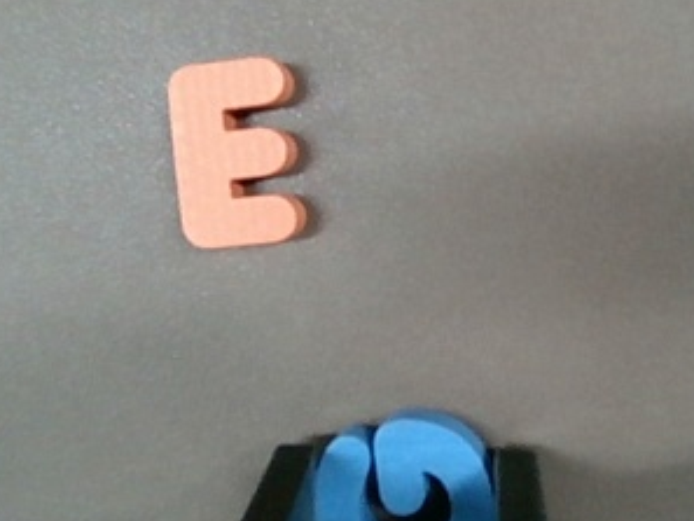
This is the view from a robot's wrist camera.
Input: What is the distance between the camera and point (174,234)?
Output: 168 millimeters
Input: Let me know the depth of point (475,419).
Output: 160 millimeters
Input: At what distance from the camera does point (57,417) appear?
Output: 176 millimeters
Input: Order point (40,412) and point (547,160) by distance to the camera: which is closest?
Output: point (547,160)
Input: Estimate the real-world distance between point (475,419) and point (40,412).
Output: 80 millimeters
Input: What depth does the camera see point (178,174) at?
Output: 159 millimeters
